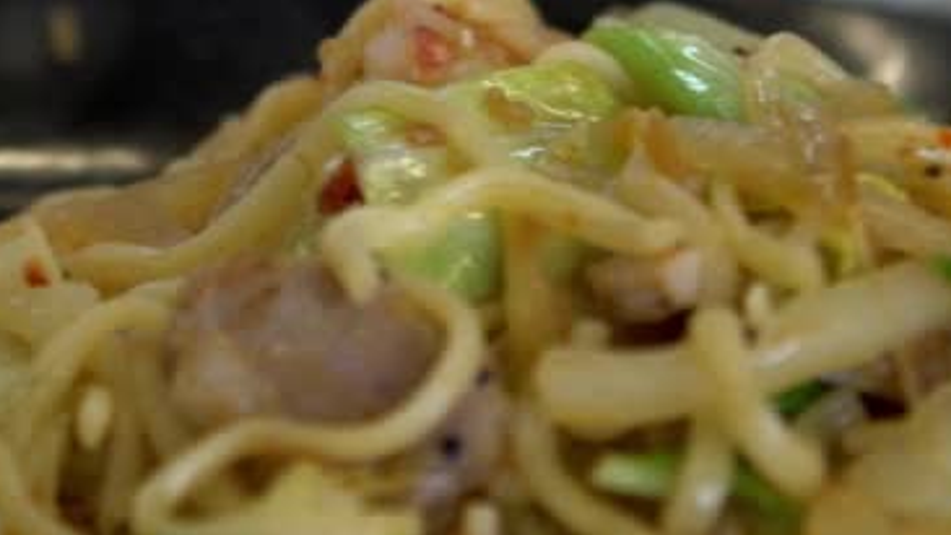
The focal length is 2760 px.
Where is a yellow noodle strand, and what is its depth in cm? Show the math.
Position in the image: (752, 406)
Edge pixels: (695, 315), (806, 497)
Span in pixels = √((806 - 695)² + (497 - 315)²) = 213 px
True span ≈ 1.8 cm
Depth = focal length · true span / span in pixels = 2760 · 1.8 / 213 = 23.3 cm
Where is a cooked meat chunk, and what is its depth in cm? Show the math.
Position in the image: (292, 346)
Edge pixels: (167, 341), (435, 351)
Span in pixels = √((435 - 167)² + (351 - 341)²) = 268 px
True span ≈ 2.3 cm
Depth = focal length · true span / span in pixels = 2760 · 2.3 / 268 = 23.7 cm
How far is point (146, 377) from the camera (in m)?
0.248
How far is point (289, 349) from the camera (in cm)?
23.8
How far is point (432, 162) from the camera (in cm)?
25.7
